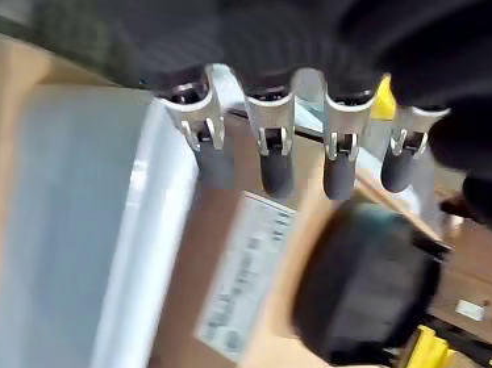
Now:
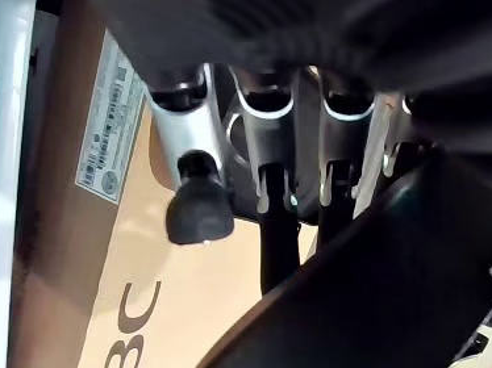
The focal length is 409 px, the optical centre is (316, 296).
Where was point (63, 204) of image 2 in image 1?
[182, 353]
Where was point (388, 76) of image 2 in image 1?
on the gripper
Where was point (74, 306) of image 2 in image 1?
out of view
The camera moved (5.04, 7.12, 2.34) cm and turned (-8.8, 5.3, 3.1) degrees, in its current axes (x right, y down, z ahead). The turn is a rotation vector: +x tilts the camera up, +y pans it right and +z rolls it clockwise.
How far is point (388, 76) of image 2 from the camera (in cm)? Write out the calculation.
In image 1: it moves with the camera, so can't triangulate
Depth by eye ~ 5.8 cm
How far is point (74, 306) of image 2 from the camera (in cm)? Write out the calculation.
In image 1: out of view, so can't triangulate
Depth by eye ~ 32.7 cm
